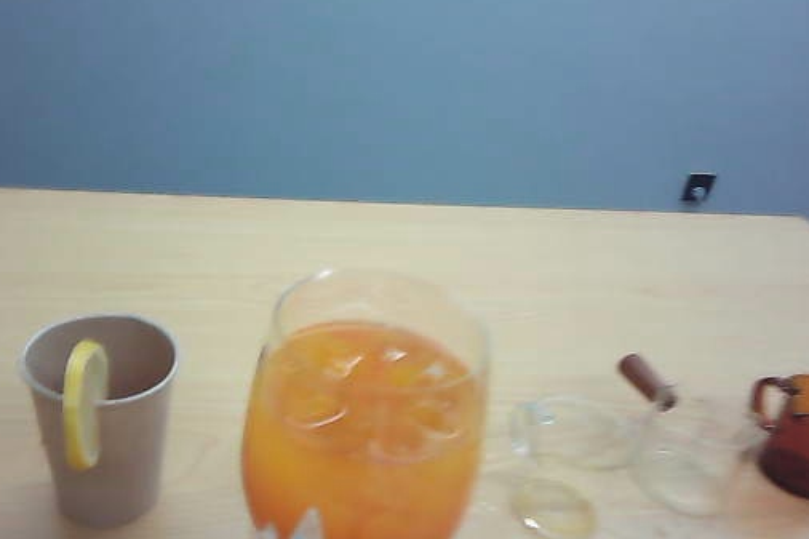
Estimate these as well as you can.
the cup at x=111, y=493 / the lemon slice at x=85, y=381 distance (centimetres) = 8.2
